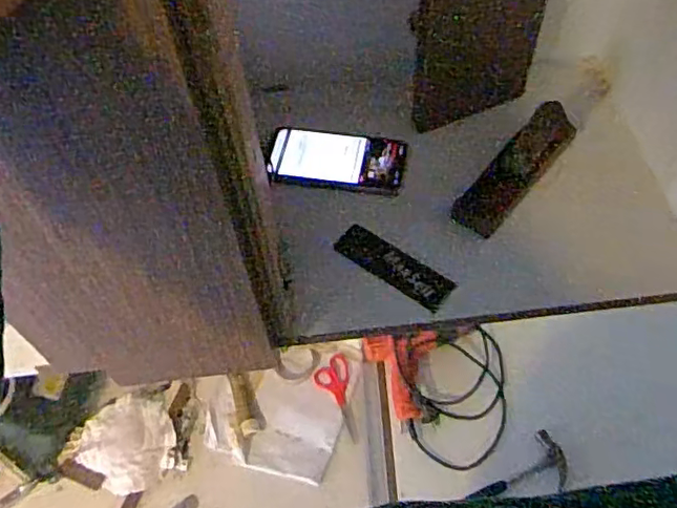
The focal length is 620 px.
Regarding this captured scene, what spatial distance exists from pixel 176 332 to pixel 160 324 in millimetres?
35

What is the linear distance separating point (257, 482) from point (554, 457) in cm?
53.5

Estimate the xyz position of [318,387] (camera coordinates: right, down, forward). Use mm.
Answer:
(-39, 264, 1228)

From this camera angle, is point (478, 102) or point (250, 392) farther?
point (250, 392)

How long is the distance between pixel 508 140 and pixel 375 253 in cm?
19.8

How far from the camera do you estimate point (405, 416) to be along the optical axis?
1136 mm

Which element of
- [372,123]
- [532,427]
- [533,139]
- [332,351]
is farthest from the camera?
[332,351]

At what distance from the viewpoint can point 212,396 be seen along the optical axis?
1.213 meters

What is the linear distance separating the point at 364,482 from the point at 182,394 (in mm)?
387

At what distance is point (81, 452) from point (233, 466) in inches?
11.36

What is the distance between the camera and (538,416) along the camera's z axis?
112.6 centimetres

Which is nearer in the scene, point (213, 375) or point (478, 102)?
point (478, 102)

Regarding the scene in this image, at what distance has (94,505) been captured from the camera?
3.735 feet

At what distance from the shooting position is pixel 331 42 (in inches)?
28.76

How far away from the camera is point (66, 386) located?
1168mm

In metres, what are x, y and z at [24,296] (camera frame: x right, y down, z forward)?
(-0.579, 0.079, 1.157)

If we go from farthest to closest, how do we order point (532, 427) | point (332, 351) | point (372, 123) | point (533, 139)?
1. point (332, 351)
2. point (532, 427)
3. point (372, 123)
4. point (533, 139)

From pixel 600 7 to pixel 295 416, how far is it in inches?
34.22

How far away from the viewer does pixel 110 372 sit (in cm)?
120.1

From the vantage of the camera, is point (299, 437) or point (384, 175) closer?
point (384, 175)

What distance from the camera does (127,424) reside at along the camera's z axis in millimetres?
1180

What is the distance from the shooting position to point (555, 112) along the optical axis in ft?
2.182

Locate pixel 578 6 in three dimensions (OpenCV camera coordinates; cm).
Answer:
(28.3, -29.1, 72.9)
